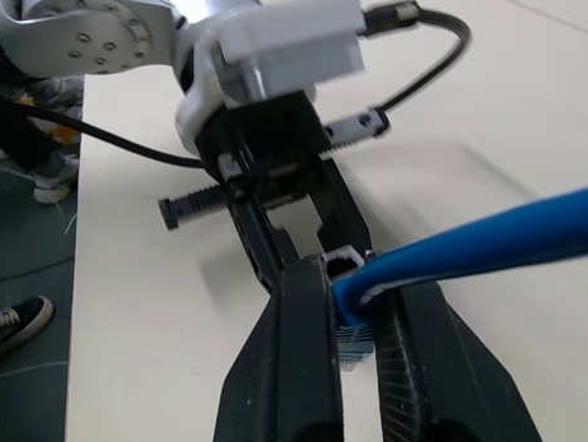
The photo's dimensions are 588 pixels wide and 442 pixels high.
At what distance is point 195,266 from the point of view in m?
0.257

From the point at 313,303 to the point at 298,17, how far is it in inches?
4.10

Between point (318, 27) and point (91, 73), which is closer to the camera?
point (318, 27)

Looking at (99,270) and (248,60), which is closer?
(248,60)

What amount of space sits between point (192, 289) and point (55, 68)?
124 mm

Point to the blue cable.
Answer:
(530, 232)

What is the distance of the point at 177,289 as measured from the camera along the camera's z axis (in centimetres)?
24.8

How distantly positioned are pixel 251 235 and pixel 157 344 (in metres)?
0.072

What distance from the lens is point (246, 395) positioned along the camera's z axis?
64 mm

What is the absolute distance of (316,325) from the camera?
0.071 m

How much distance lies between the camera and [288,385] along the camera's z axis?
0.063 metres

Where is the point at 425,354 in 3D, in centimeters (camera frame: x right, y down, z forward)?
(1.7, 1.8, 6.6)

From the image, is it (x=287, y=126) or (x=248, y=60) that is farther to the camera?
(x=287, y=126)

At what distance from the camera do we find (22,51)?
22.6 cm

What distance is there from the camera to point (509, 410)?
0.061 metres

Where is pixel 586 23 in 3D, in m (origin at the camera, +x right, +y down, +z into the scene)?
(0.226, -0.153, 0.386)

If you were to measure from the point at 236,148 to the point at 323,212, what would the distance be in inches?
1.88

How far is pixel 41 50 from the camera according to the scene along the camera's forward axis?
0.226m
